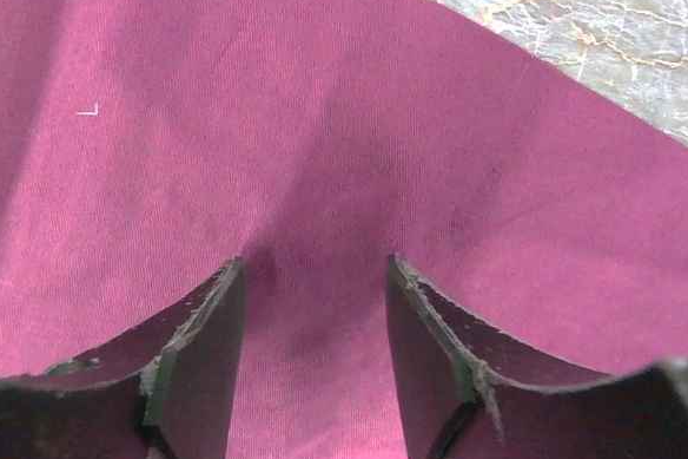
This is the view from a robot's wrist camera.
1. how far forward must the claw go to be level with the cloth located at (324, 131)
0.032 m
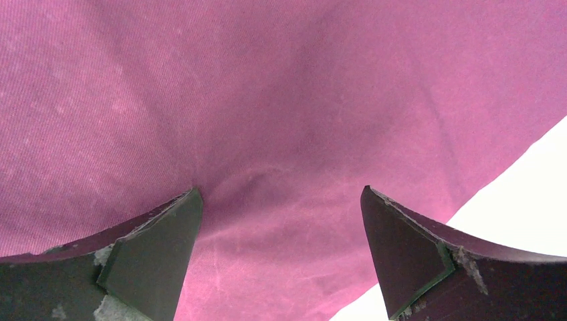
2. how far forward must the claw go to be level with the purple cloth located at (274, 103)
0.029 m
